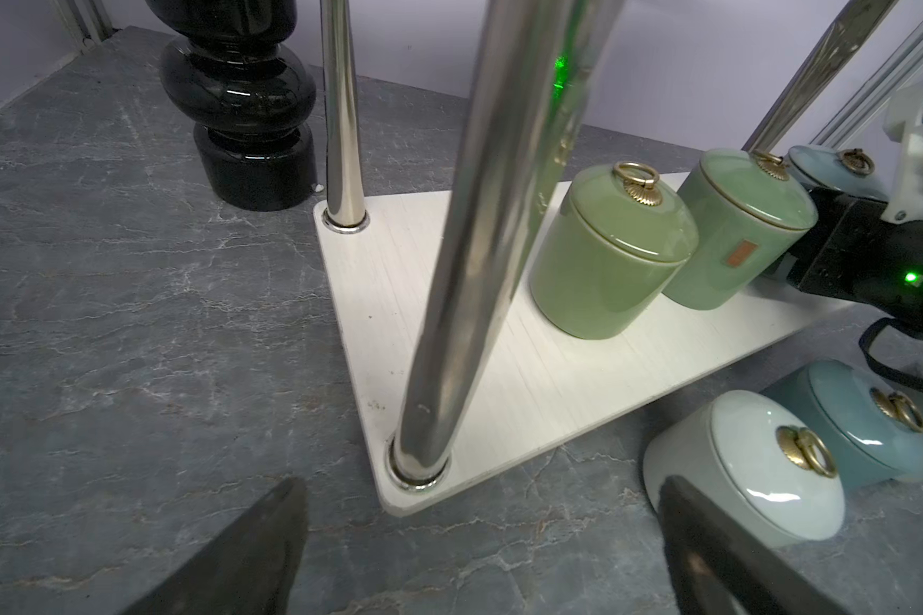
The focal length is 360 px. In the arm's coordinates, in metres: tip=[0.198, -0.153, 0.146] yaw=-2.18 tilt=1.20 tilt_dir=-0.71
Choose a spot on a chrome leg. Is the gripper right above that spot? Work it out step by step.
Chrome leg: at (475, 273)
Where the gripper would land: (410, 563)
Offset right in the image: about -0.015 m (measured in the arm's xy plane; from this camera angle, the point appears right of the landing spot)
Offset up in the image: about 0.020 m
Image right, in the arm's axes = (cos(yaw), sin(yaw)) = (cos(-2.18), sin(-2.18)) = (-0.572, -0.820)
Image up, in the arm's axes = (-sin(yaw), cos(yaw)) = (0.820, -0.572)
Move = offset right * image right + offset up * image up = -0.015 * (-0.572, -0.820) + 0.020 * (0.820, -0.572) = (0.025, 0.001) m
Target = tip + move = (0.198, -0.153) + (0.025, 0.001) = (0.223, -0.152) m
Length of the move = sqrt(0.025^2 + 0.001^2) = 0.025 m
Lined up (within 0.02 m)? 0.025 >= 0.02, so no
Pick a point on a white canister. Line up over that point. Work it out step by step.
White canister: at (741, 448)
Where the gripper would land: (410, 563)
Offset right in the image: about 0.156 m
Offset up in the image: about 0.042 m
Image right, in the arm's axes = (cos(yaw), sin(yaw)) = (cos(-2.18), sin(-2.18)) = (-0.572, -0.820)
Image up, in the arm's axes = (-sin(yaw), cos(yaw)) = (0.820, -0.572)
Move = offset right * image right + offset up * image up = 0.156 * (-0.572, -0.820) + 0.042 * (0.820, -0.572) = (-0.055, -0.152) m
Target = tip + move = (0.198, -0.153) + (-0.055, -0.152) = (0.143, -0.305) m
Length of the move = sqrt((-0.055)^2 + (-0.152)^2) = 0.162 m
Lined up already (within 0.02 m)? 0.162 >= 0.02, so no
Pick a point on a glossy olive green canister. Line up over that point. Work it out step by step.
Glossy olive green canister: at (620, 240)
Where the gripper would land: (410, 563)
Offset right in the image: about 0.073 m
Offset up in the image: about 0.111 m
Image right, in the arm's axes = (cos(yaw), sin(yaw)) = (cos(-2.18), sin(-2.18)) = (-0.572, -0.820)
Image up, in the arm's axes = (-sin(yaw), cos(yaw)) = (0.820, -0.572)
Move = offset right * image right + offset up * image up = 0.073 * (-0.572, -0.820) + 0.111 * (0.820, -0.572) = (0.049, -0.123) m
Target = tip + move = (0.198, -0.153) + (0.049, -0.123) = (0.247, -0.276) m
Length of the move = sqrt(0.049^2 + (-0.123)^2) = 0.132 m
Lined up already (within 0.02 m)? 0.132 >= 0.02, so no
